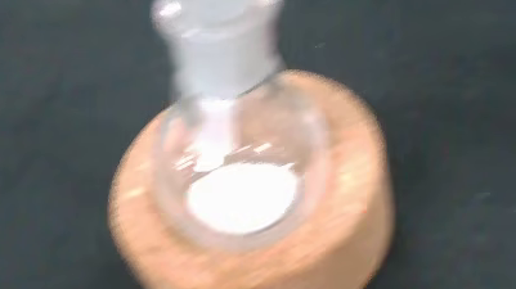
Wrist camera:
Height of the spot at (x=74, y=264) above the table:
0.0 cm
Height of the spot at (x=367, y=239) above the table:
1.9 cm
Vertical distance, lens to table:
20.2 cm
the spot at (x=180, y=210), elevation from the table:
3.2 cm
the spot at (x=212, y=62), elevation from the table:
8.0 cm
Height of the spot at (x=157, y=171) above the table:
3.8 cm
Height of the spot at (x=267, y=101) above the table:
5.9 cm
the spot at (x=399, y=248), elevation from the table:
0.0 cm
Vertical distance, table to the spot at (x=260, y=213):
2.9 cm
